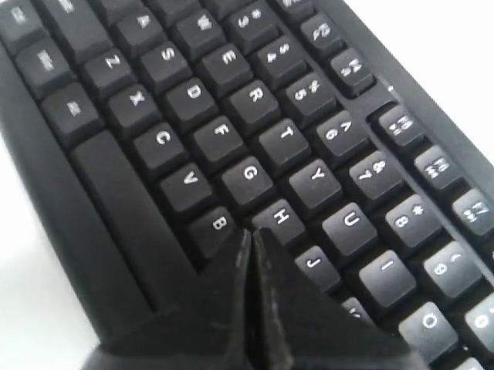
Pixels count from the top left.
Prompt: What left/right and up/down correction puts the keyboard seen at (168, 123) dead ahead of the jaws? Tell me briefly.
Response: Just 1.2 inches to the left and 1.6 inches up.

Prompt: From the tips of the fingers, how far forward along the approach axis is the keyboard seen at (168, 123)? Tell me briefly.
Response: It's 1.4 inches.

